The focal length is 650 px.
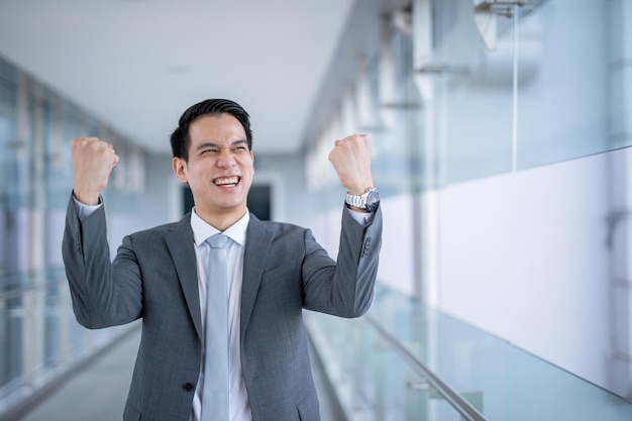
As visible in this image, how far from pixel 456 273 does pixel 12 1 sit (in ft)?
11.6

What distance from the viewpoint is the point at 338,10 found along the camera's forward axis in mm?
4641

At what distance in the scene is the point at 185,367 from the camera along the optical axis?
1.46 m

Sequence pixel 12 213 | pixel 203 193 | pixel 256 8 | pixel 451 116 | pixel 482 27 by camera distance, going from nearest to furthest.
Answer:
pixel 203 193 < pixel 482 27 < pixel 451 116 < pixel 256 8 < pixel 12 213

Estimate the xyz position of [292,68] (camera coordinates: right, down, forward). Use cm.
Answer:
(-24, -141, 639)

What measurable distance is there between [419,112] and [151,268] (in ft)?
7.17

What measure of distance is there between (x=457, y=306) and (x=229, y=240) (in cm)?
142

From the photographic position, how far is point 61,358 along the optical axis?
676cm

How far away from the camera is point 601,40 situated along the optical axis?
1.41 m

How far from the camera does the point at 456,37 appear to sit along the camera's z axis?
2.69 metres

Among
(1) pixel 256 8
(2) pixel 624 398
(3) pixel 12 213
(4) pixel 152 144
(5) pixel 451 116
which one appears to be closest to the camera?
(2) pixel 624 398

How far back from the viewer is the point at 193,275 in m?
1.52

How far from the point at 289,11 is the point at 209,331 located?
358 cm

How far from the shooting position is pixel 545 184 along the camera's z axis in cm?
173

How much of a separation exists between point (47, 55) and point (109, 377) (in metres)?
3.49

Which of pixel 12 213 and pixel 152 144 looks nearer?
pixel 12 213

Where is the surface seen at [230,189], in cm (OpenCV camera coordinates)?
(-20, -5, 154)

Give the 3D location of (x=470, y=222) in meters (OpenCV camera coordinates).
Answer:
(0.60, 0.05, 2.52)

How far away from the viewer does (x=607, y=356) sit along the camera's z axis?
1.39 meters

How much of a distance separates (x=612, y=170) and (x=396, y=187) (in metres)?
2.65

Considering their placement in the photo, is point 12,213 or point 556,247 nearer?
point 556,247

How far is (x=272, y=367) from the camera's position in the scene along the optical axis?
1480mm

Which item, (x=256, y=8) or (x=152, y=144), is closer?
(x=256, y=8)
